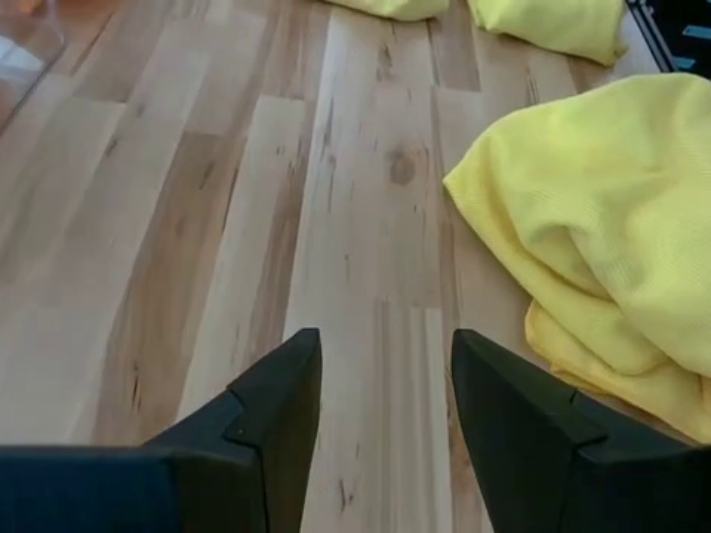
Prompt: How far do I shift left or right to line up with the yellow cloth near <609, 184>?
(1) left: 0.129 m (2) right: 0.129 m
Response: 2

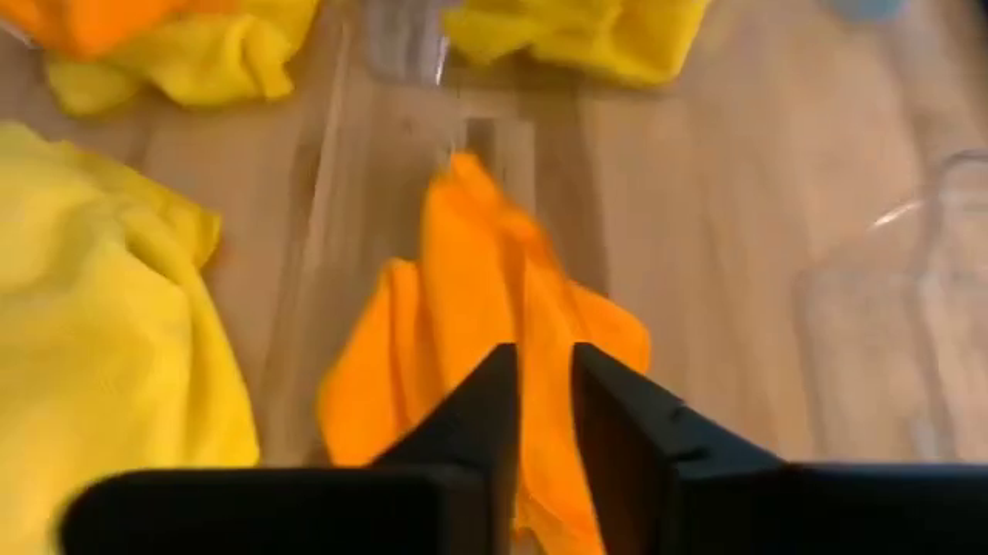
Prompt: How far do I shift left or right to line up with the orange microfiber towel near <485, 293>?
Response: left: 0.019 m

